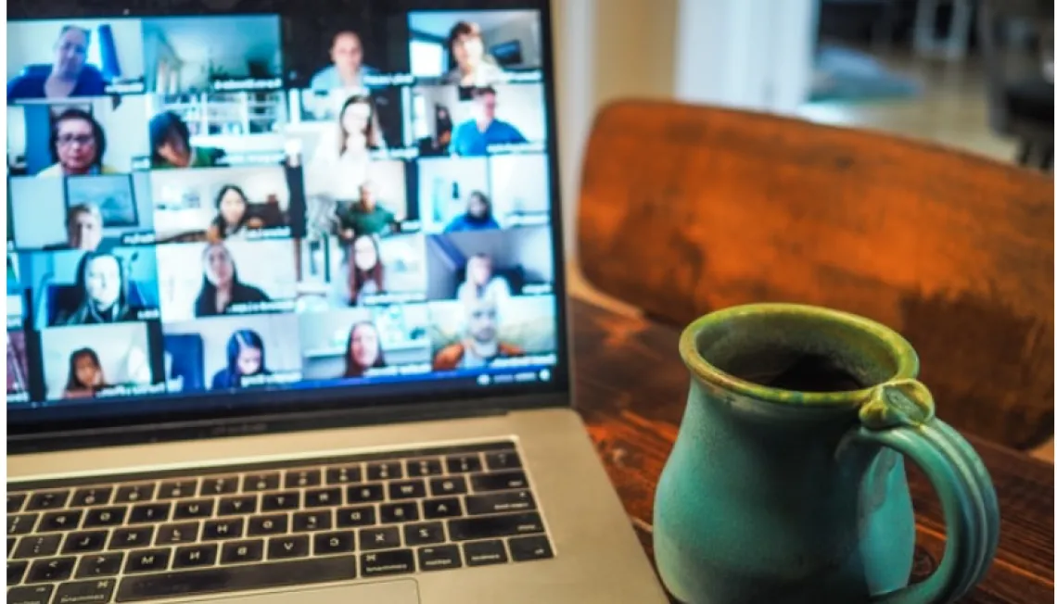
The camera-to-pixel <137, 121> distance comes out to 73.3 cm.
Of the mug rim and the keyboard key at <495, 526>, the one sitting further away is the keyboard key.
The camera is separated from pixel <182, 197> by 73.7 cm.
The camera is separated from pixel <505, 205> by 76.2 cm.
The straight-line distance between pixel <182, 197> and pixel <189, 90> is 5.0 cm.
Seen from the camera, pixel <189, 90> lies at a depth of 73.5 cm.
